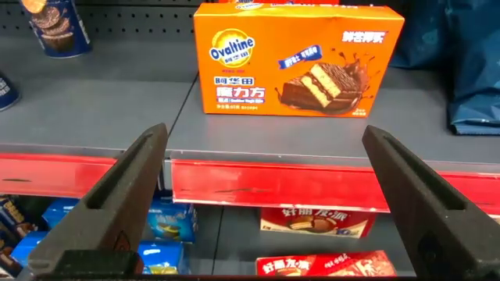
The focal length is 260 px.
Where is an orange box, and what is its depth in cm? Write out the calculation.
Location: (294, 58)
Opposite edges: (198, 57), (388, 62)
Span in pixels = sqrt((388 - 198)**2 + (62 - 57)**2) = 190 px
True span ~ 18.4 cm
Distance from the camera = focal length * true span / span in pixels = 260 * 18.4 / 190 = 25.2 cm
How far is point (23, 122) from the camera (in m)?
0.265
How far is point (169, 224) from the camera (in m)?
0.538
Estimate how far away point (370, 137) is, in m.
0.118
